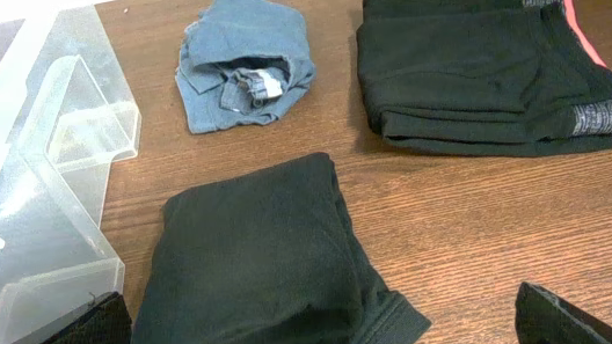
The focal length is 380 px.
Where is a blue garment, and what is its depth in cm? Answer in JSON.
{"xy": [246, 66], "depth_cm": 32.0}
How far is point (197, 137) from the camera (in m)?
0.323
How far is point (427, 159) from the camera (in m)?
0.280
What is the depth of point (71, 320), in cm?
7.5
